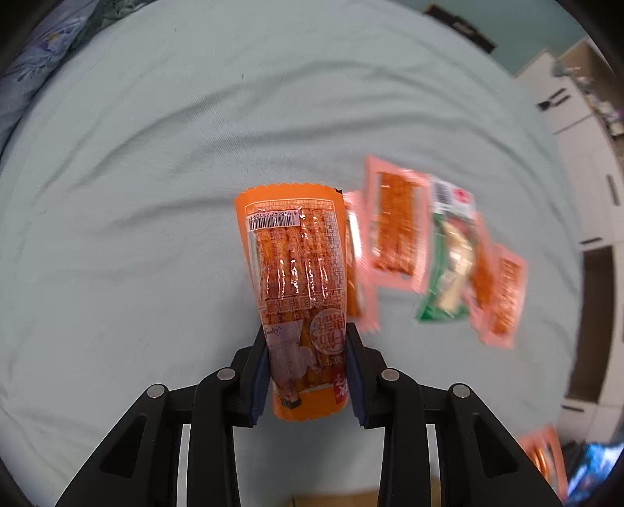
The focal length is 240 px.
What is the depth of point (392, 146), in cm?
19.8
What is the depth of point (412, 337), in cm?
18.0
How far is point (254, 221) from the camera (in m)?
0.09
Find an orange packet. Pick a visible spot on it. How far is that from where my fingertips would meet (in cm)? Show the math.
Where the fingertips would meet: pixel (308, 329), depth ≈ 13.1 cm
Orange packet: pixel (291, 227), depth ≈ 9.7 cm
Forward = object depth - fingertip depth = 9.7 - 13.1 = -3.4 cm
Right of the fingertips ≈ -0.7 cm
Down from the fingertips ≈ -5.0 cm
Distance = √(forward² + right² + down²) = √((-3.4)² + (-0.7)² + (-5.0)²) = 6.1 cm
